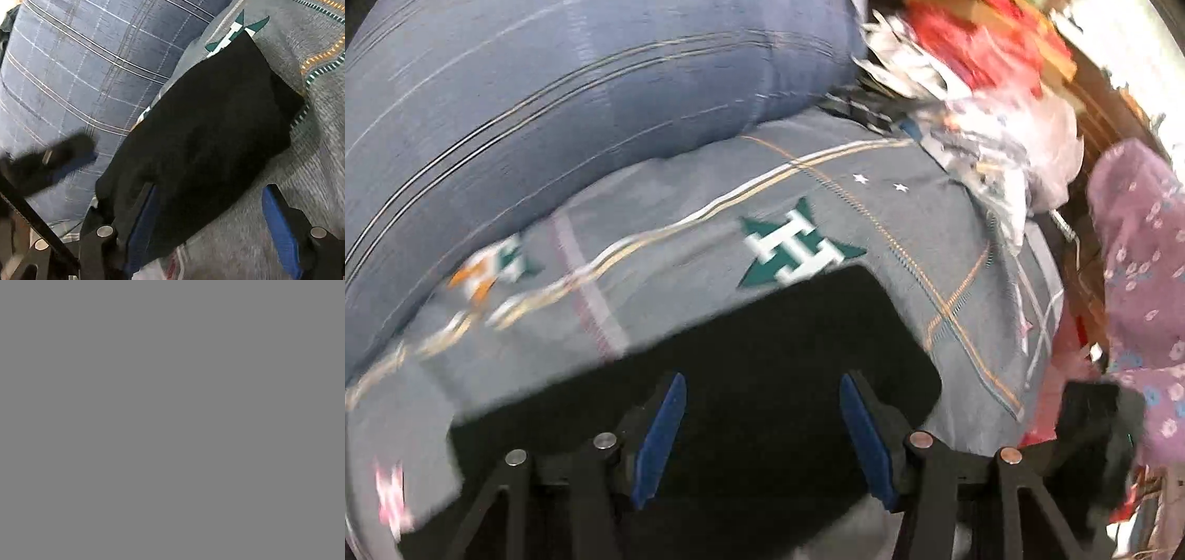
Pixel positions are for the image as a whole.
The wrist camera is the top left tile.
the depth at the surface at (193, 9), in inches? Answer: Estimated at 14.4in.
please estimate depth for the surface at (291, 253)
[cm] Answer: The camera is 6.7cm from the surface at (291, 253).
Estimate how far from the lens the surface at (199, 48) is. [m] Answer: Somewhere near 0.307m.
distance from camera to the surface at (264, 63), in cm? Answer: It's about 14.9cm away.
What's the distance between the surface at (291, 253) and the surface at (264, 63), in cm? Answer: approx 13.2cm
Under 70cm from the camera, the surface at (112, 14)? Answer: Yes.
